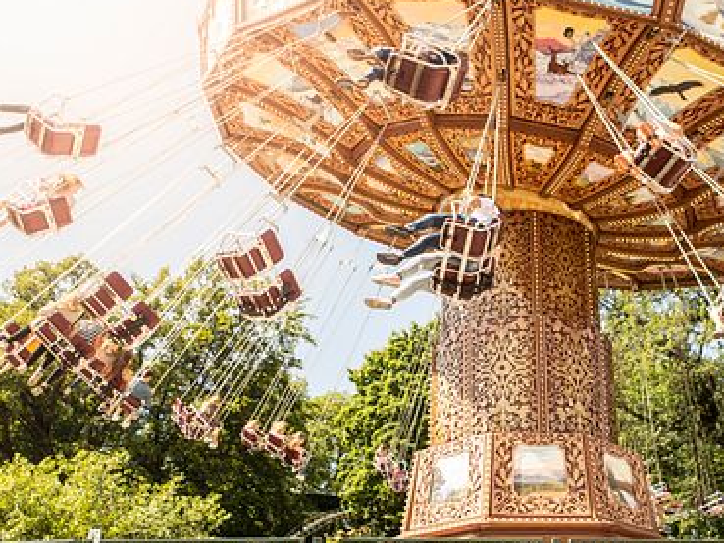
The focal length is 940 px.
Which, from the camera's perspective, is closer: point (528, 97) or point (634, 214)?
point (528, 97)

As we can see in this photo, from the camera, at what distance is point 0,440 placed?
80.7 feet

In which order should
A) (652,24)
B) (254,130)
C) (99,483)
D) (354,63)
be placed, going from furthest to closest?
(99,483) → (254,130) → (354,63) → (652,24)

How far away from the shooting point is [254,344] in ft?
84.4

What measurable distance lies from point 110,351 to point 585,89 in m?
6.31

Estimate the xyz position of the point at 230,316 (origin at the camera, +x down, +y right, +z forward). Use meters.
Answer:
(1.26, -3.55, 26.79)

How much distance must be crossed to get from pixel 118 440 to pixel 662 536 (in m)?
17.9

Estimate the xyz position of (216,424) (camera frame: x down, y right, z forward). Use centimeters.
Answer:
(242, -225, 1526)

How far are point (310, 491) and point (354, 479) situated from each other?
3509 millimetres

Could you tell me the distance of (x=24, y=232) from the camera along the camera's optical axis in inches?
398

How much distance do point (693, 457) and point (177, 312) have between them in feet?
46.3

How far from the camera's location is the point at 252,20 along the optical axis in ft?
32.8

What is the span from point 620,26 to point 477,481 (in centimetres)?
470

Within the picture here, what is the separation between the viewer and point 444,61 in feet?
26.6

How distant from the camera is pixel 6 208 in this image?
9.97m

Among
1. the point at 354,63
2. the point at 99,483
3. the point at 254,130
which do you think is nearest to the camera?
the point at 354,63

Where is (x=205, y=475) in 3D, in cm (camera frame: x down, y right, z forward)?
(530, -400, 2504)

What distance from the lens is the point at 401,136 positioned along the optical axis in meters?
11.3

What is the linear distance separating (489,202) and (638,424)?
49.3ft

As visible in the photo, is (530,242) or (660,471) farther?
(660,471)

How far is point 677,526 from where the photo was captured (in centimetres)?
2103

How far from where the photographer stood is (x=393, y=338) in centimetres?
2846

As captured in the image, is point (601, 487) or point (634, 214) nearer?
point (601, 487)
